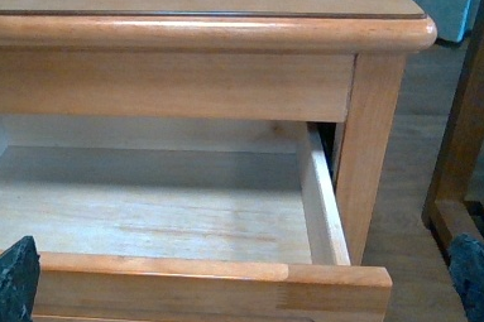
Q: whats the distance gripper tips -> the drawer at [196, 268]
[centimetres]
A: 18.5 cm
